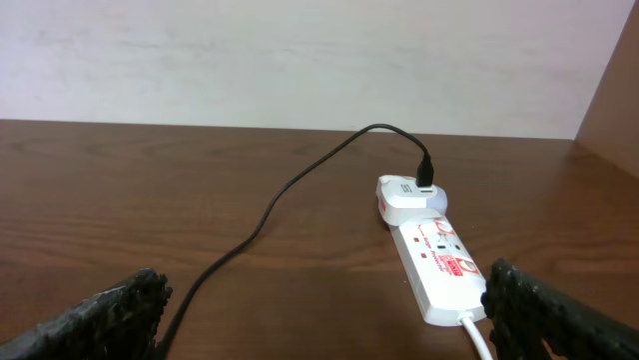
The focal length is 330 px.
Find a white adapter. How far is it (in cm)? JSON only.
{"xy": [444, 275], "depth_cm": 29.0}
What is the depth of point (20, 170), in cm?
46.7
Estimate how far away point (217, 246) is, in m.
0.348
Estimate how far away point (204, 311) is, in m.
0.279
